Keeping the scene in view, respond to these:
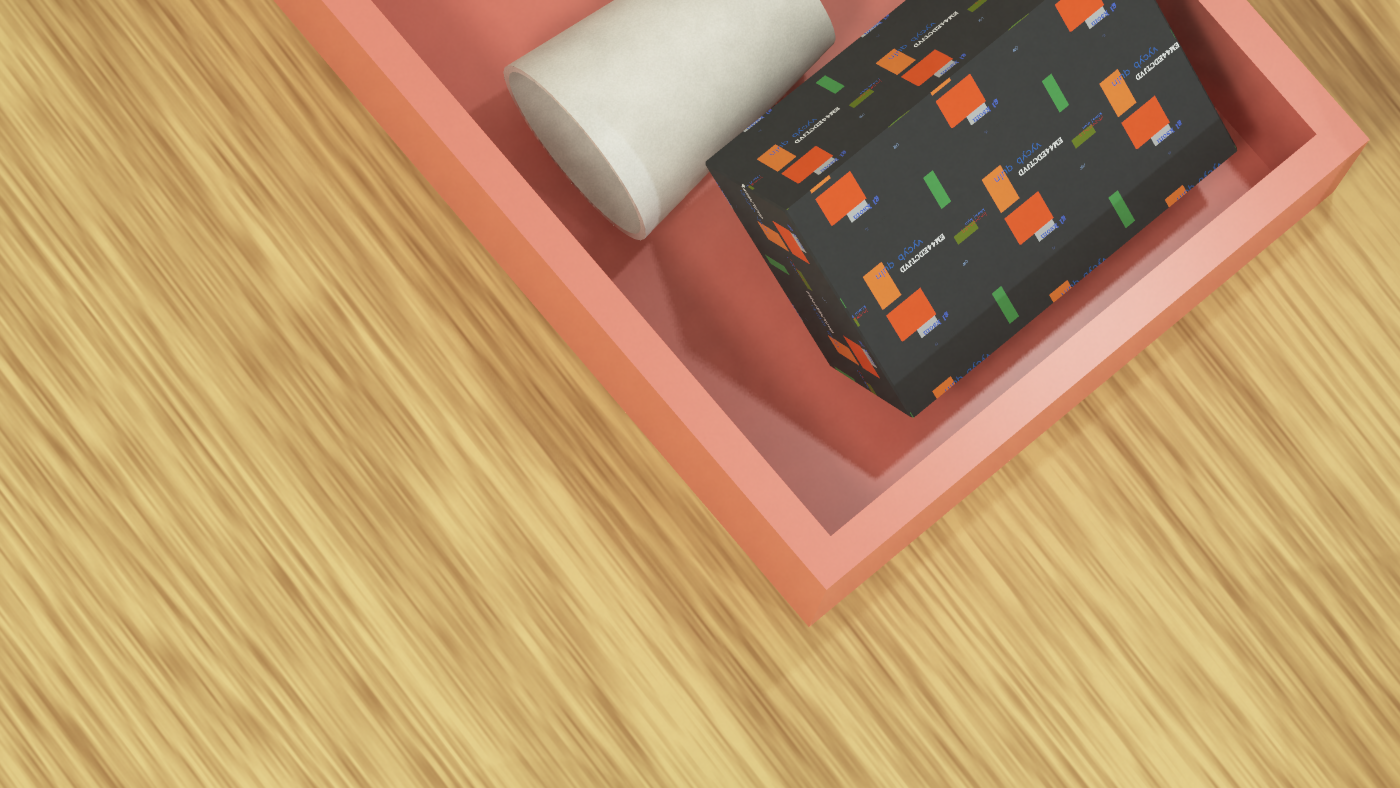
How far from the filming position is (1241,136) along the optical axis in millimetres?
2064

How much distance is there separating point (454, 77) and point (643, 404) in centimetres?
15.3

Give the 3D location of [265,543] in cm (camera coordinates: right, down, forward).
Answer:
(-15.9, 5.5, 201.1)

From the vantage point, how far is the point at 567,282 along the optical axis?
196.2cm

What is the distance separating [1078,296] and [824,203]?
150 millimetres

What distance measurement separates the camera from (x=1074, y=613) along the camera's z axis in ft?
6.64

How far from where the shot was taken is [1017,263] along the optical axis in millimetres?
1983

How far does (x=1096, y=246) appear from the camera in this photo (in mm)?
1997

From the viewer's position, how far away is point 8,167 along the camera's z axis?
6.677ft

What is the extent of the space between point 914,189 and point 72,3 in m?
0.33

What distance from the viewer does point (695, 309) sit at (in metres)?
2.04

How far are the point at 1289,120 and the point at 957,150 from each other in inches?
5.26

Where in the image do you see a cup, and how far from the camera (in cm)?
[660,93], 197.5 cm

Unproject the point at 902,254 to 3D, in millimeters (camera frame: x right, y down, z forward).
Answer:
(72, -50, 1959)

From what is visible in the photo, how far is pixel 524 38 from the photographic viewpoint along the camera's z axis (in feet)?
6.74
